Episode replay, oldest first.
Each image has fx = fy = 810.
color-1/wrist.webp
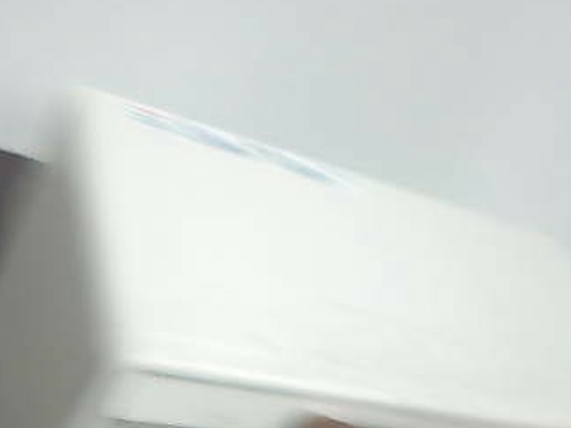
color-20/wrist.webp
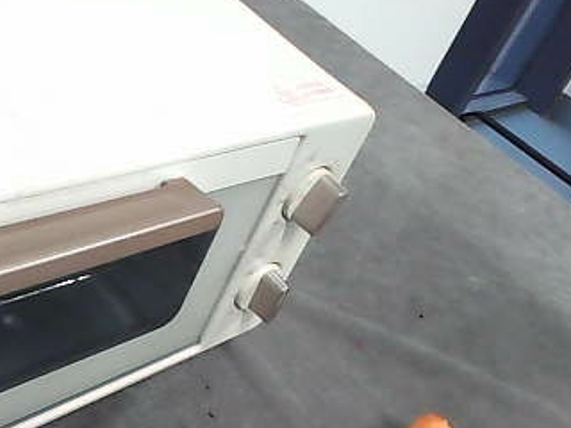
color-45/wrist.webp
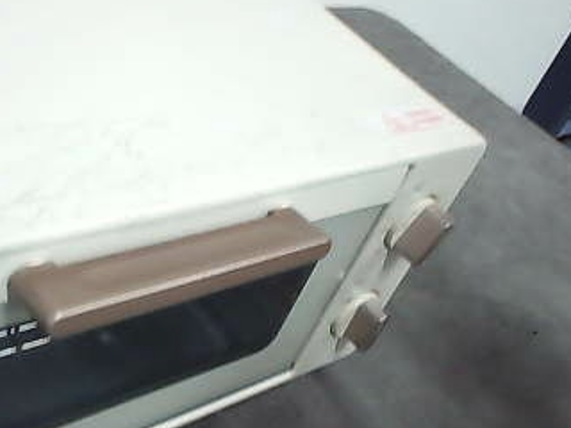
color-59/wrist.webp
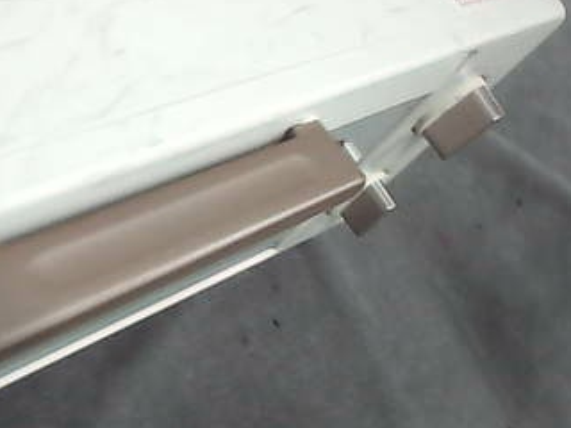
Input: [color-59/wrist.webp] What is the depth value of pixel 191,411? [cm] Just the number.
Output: 40.3
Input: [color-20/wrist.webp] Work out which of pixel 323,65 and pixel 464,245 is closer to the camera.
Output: pixel 464,245
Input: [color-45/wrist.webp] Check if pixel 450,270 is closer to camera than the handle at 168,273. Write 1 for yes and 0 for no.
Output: 0
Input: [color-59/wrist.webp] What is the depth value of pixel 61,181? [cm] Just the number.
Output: 19.3
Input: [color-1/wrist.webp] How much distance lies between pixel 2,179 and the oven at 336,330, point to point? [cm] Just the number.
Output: 45.7
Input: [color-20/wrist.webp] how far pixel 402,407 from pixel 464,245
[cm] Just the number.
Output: 26.5
